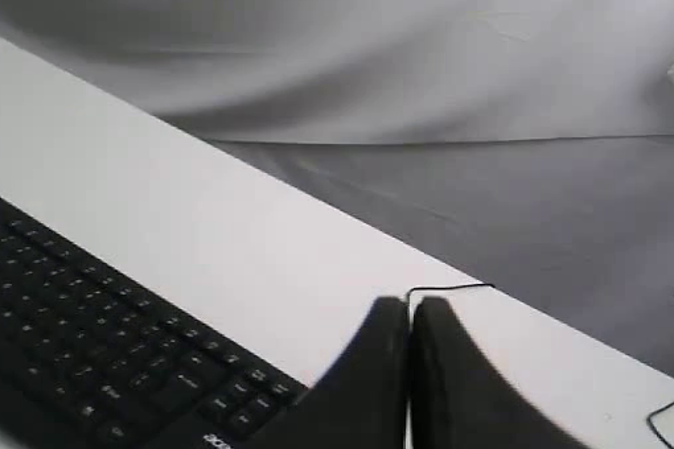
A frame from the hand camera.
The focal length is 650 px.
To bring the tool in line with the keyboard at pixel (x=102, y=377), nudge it left.
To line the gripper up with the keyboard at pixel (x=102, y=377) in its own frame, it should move 187 millimetres to the left and 178 millimetres down.
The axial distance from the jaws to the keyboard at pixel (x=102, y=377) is 248 millimetres.
